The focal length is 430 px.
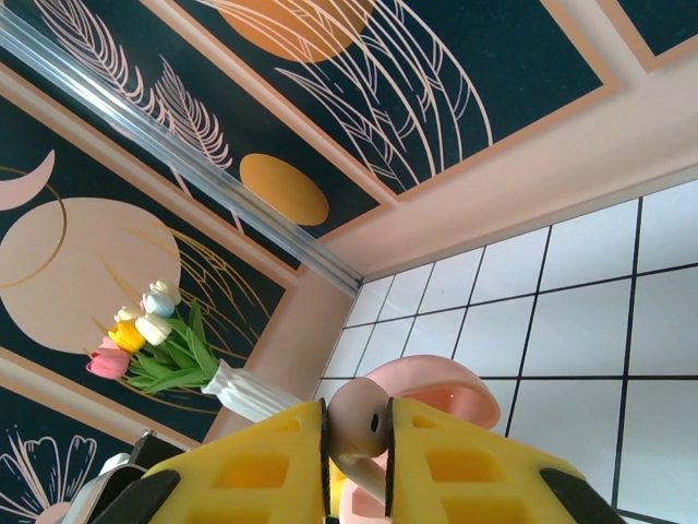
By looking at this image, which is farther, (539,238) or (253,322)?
(253,322)

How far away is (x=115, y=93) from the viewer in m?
0.718

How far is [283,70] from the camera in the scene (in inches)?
21.26

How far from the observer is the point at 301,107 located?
0.581m

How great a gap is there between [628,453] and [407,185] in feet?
1.380

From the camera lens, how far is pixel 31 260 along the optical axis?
635 millimetres

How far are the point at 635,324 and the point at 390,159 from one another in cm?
35.7

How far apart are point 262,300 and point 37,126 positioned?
1.508 feet

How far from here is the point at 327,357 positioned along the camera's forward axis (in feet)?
2.566

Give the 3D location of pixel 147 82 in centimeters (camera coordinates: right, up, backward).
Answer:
(-31.2, 28.6, -66.4)

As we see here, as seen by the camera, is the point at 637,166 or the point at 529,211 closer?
the point at 637,166

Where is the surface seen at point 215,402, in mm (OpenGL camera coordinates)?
(-225, -229, -726)

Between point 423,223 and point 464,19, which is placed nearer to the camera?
point 464,19

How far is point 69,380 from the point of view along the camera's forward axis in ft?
2.054

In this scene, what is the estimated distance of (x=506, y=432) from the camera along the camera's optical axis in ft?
1.311

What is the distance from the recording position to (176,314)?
1.937 feet

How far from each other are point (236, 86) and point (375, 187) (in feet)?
0.800

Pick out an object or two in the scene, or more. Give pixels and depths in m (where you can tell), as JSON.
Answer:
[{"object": "pink earbud", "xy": [358, 420], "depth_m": 0.084}, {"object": "open lid", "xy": [431, 393]}]
